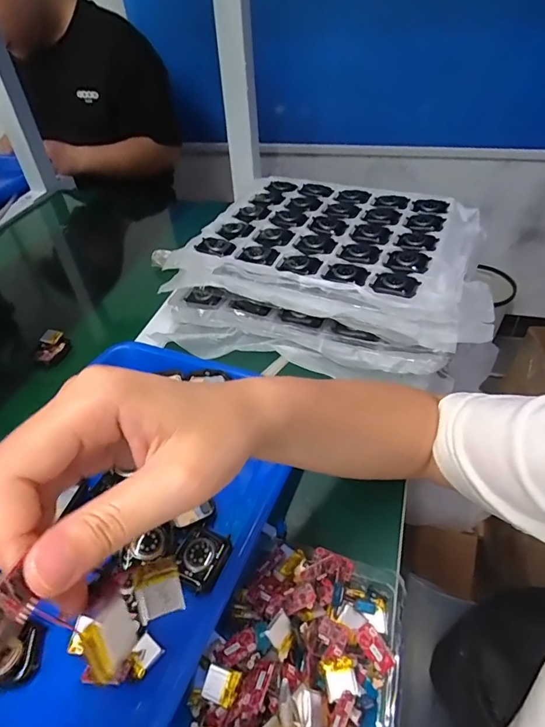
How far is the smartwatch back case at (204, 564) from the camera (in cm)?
32.3
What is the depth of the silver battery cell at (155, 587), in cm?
18.7
